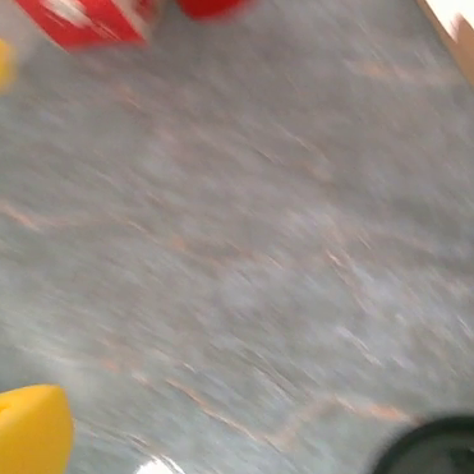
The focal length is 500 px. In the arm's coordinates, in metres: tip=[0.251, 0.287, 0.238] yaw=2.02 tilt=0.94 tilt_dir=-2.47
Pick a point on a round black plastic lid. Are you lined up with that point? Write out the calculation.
Round black plastic lid: at (461, 473)
Where the gripper would land if lowered vertically: (390, 438)
Gap right in the image ≈ 0.026 m
Gap up in the image ≈ -0.013 m
Image right, in the arm's axes = (cos(yaw), sin(yaw)) = (cos(2.02), sin(2.02)) = (-0.434, 0.901)
Image up, in the arm's axes = (-sin(yaw), cos(yaw)) = (-0.901, -0.434)
Move = gap right · image right + gap up · image up = 0.026 · (-0.434, 0.901) + (-0.013) · (-0.901, -0.434) = (0.000, 0.029) m
New position = tip + move = (0.251, 0.287) + (0.000, 0.029) = (0.251, 0.316) m
Distance to move = √(0.000² + 0.029²) = 0.029 m
Lined up (within 0.02 m)? 0.029 ≥ 0.02, so no
